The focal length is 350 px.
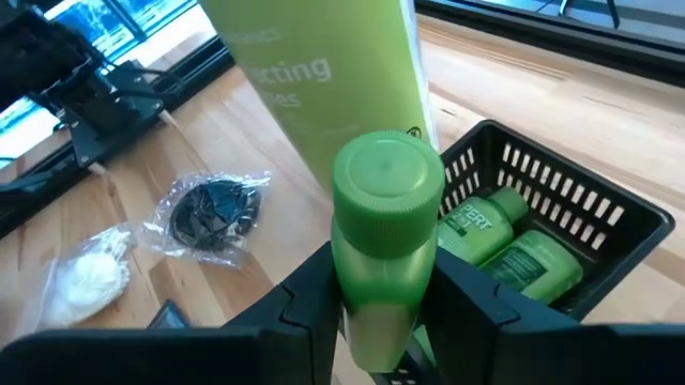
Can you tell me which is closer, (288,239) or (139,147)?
(288,239)

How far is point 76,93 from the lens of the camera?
1.319 ft

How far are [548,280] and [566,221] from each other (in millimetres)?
58

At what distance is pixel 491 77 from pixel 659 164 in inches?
5.77

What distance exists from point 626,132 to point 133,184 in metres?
0.479

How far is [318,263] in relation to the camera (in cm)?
8.5

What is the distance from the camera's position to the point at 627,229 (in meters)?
0.180

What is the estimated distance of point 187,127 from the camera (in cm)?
43.4

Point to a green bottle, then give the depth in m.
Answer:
(377, 257), 0.071 m

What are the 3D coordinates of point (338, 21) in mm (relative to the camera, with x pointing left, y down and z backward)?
(5, -75, -152)

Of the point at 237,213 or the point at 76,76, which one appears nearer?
the point at 237,213

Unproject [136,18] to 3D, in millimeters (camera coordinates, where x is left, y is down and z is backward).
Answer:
(1856, -1516, -2981)

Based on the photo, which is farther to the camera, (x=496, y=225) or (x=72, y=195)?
(x=72, y=195)

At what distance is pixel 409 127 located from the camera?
0.222m

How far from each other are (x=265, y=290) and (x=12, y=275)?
1.065ft

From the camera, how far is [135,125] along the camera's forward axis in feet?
1.431

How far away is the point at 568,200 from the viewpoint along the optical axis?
0.202 m

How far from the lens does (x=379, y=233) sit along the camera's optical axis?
0.213 feet
